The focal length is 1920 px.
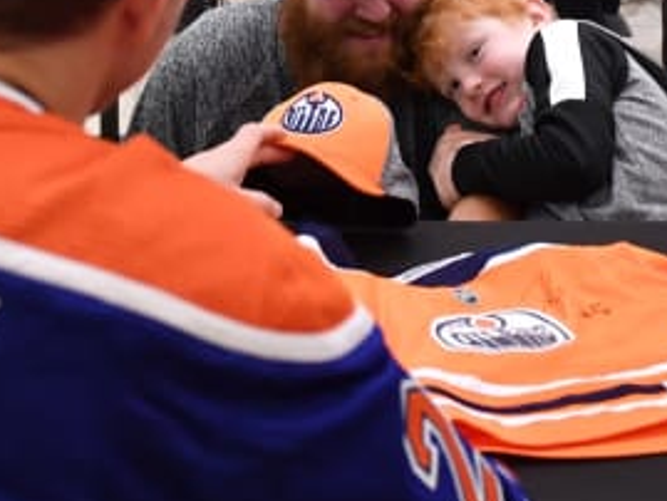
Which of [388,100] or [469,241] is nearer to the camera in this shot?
[469,241]

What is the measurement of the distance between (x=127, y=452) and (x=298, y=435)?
91mm

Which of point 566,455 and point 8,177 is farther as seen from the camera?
point 566,455

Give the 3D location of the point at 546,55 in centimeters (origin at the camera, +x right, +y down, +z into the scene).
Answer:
(28, -25, 251)

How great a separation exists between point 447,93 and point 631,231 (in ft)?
1.76

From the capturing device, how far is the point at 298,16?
2.77 m

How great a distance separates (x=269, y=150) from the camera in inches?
86.5

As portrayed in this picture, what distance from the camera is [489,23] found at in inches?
102

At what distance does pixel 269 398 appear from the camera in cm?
99

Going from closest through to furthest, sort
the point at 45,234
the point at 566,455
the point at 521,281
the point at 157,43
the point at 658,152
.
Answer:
the point at 45,234 → the point at 157,43 → the point at 566,455 → the point at 521,281 → the point at 658,152

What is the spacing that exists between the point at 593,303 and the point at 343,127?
0.50 metres

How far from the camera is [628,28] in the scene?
235 inches

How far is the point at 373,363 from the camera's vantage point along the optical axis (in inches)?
41.5

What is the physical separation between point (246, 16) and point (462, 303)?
111 centimetres

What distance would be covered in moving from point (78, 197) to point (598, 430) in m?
0.74

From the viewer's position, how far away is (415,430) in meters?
1.10

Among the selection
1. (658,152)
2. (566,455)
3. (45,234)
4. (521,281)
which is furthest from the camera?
(658,152)

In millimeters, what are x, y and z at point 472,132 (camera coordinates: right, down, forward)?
(190, -161, 2639)

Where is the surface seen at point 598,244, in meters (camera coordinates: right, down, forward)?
(0.29, -0.01, 2.14)

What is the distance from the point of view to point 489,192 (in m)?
2.53

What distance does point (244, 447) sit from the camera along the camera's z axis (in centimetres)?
99

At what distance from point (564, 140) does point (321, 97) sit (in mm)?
319

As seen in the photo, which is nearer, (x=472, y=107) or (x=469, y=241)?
(x=469, y=241)
